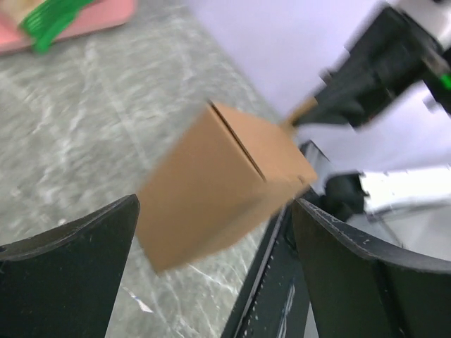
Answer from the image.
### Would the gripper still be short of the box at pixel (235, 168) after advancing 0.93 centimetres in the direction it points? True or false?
true

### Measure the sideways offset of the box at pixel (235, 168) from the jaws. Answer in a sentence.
My estimate is 1.2 centimetres to the right.

